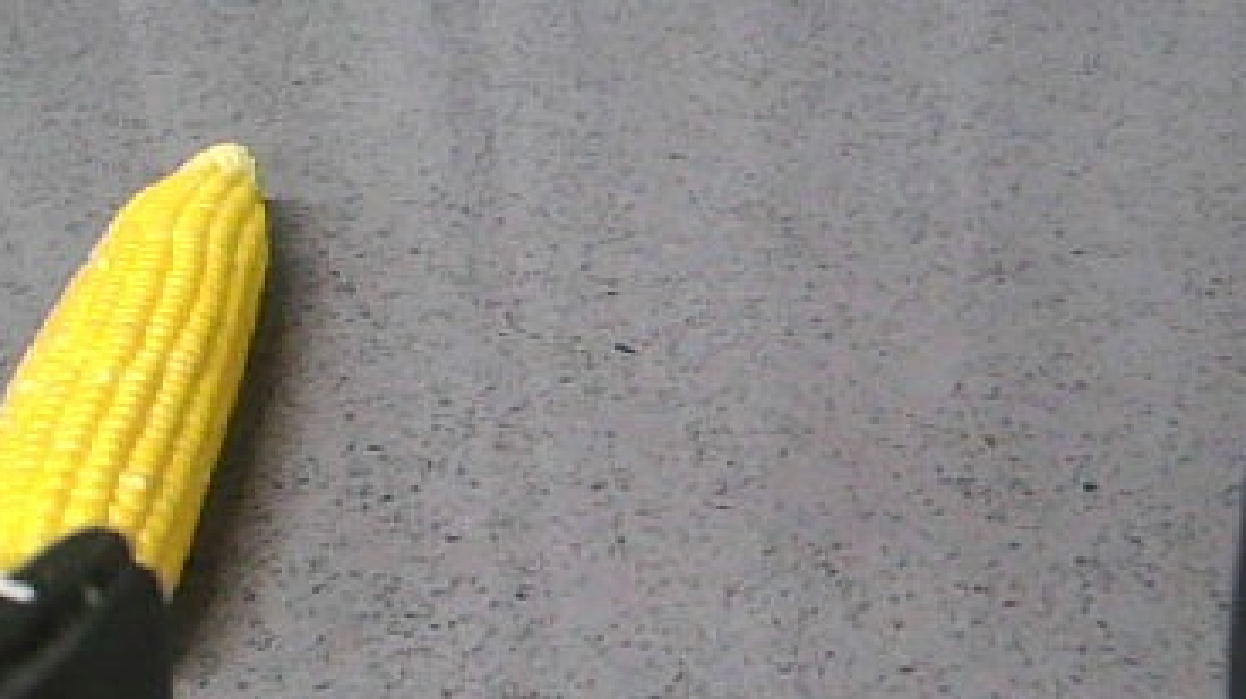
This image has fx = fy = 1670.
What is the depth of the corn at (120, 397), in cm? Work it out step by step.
True size ≈ 4.7 cm
Opposite edges: (24, 359), (223, 438)
Size in pixels = √((223 - 24)² + (438 - 359)²) = 214 px
Depth = focal length × true size / size in pixels = 1670 × 4.7 / 214 = 36.7 cm
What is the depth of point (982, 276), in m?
0.470
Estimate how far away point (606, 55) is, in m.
0.583
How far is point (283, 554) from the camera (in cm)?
39.0
